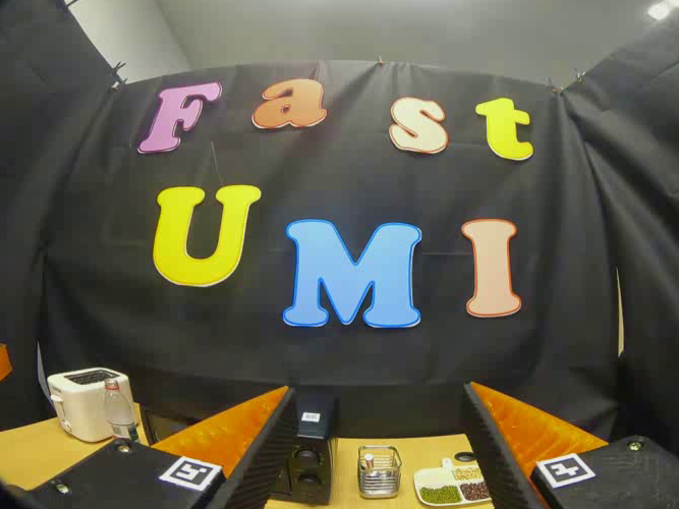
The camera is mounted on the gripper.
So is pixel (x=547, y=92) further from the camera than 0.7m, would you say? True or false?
true
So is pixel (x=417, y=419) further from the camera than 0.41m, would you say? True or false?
true
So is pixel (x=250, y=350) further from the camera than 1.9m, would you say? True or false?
false
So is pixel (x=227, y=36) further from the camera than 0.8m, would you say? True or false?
true
